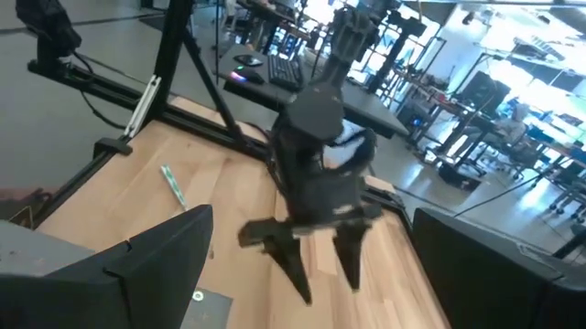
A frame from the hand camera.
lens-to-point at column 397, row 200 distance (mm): 906
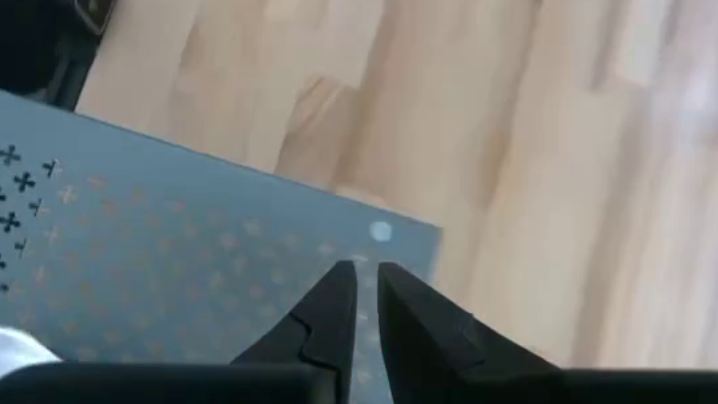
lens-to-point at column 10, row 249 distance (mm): 156
